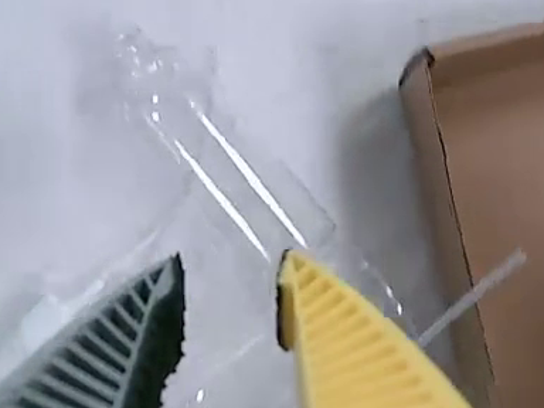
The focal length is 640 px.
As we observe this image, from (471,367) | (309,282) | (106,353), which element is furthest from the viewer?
(471,367)

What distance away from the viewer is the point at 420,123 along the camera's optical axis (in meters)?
0.23

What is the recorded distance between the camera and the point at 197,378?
259 millimetres

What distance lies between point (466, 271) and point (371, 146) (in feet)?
0.23

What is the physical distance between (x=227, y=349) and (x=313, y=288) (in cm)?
14.3

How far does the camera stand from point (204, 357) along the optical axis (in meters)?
0.26

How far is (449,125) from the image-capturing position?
0.857ft

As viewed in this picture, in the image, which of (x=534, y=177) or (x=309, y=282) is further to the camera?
(x=534, y=177)

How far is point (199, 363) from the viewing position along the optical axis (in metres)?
0.26

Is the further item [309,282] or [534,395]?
[534,395]

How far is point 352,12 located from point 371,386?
0.20 m

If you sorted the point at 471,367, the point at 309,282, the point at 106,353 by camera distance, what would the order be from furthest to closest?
the point at 471,367, the point at 309,282, the point at 106,353

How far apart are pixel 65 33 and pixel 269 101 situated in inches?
3.55

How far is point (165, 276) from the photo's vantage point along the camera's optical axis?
121mm

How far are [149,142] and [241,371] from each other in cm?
9.9

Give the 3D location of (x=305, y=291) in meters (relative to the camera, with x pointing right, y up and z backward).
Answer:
(0.006, -0.017, -0.124)

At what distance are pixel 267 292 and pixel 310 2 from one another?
0.12 metres

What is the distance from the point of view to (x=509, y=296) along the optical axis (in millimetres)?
263

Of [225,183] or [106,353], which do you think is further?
[225,183]

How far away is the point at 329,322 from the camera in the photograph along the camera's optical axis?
11.4cm

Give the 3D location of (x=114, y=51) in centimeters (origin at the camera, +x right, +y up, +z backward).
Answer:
(-6.6, 6.3, -25.9)

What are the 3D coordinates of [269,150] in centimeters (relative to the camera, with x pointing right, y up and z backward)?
(-0.1, 2.2, -26.1)

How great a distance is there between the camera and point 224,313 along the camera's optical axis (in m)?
0.26
